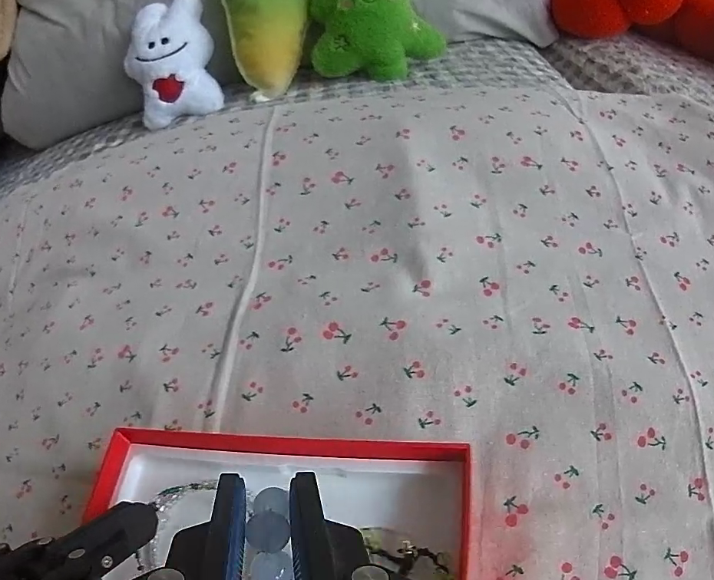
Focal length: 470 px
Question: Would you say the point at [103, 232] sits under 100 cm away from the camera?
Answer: yes

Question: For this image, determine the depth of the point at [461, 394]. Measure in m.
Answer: Approximately 0.257 m.

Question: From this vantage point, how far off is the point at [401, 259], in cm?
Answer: I'd estimate 33.2 cm.

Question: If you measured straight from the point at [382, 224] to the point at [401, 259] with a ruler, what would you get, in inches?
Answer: Roughly 1.4 in in a straight line.

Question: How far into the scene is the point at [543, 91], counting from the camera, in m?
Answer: Close to 0.419 m.

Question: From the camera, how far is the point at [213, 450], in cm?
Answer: Approximately 21.4 cm.

